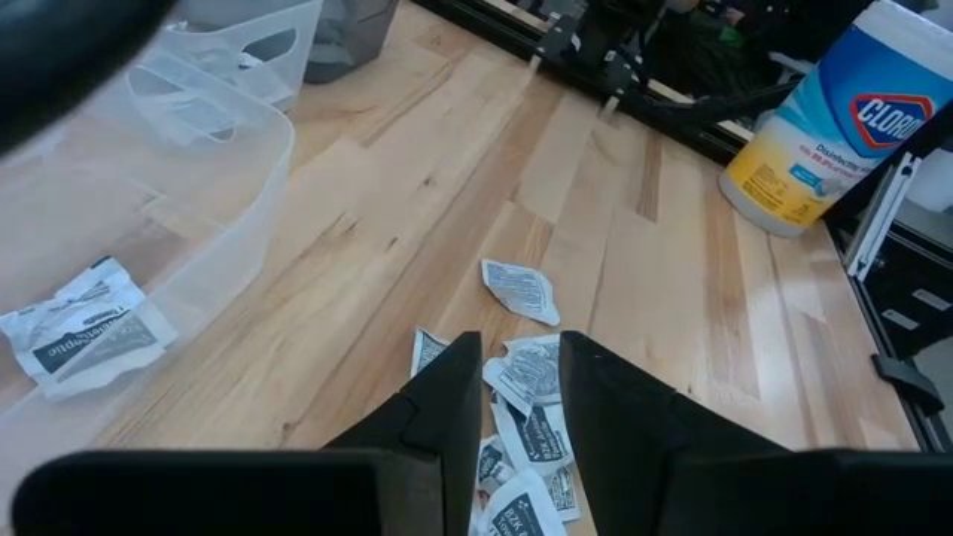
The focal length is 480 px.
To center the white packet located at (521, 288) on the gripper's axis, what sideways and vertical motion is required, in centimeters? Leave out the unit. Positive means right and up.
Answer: 1.6, -6.1
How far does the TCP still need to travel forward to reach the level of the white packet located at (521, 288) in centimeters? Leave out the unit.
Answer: 19.4
